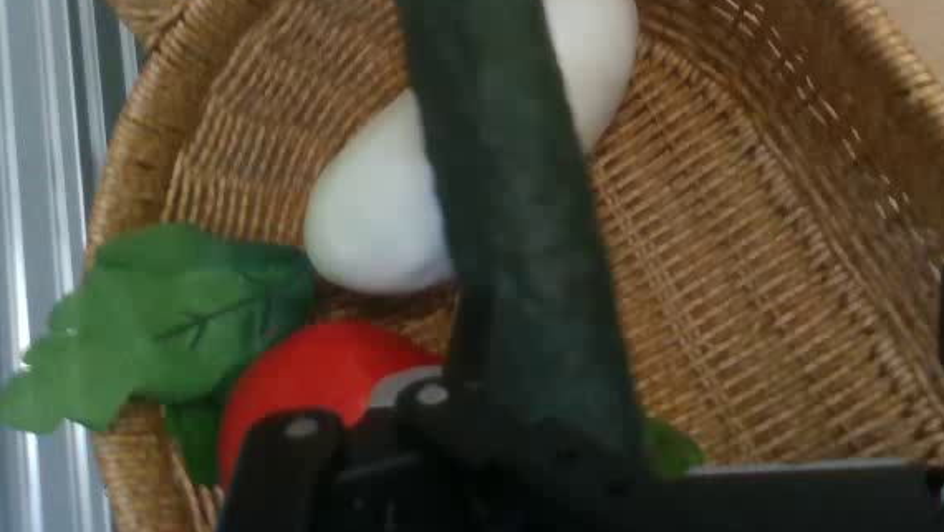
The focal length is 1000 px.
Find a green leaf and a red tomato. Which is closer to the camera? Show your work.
Green leaf: pixel (178, 305), depth ≈ 31.7 cm
Red tomato: pixel (328, 367), depth ≈ 28.5 cm
Compare the depths: 28.5 < 31.7
Closer: red tomato
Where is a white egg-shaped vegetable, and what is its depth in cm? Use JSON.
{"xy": [373, 237], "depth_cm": 29.3}
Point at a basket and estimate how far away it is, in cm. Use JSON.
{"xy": [789, 173], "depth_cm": 30.3}
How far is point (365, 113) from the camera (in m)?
0.360
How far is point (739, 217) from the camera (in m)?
0.309
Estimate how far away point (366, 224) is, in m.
0.293
